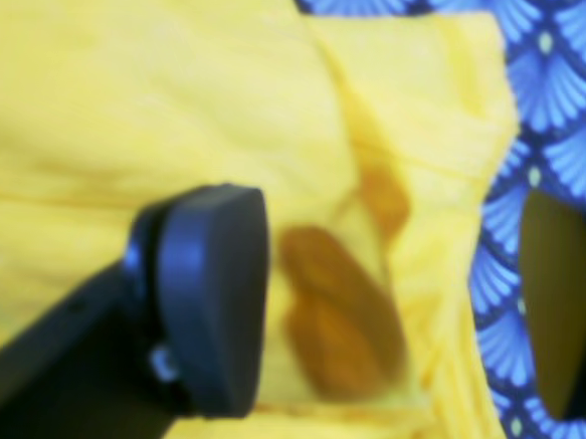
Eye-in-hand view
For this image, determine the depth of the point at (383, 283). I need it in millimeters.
157 millimeters.
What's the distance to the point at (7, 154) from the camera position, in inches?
6.5 inches.
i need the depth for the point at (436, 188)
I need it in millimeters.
156 millimeters.
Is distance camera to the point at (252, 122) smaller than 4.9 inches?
No.
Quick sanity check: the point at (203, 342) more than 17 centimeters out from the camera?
No.
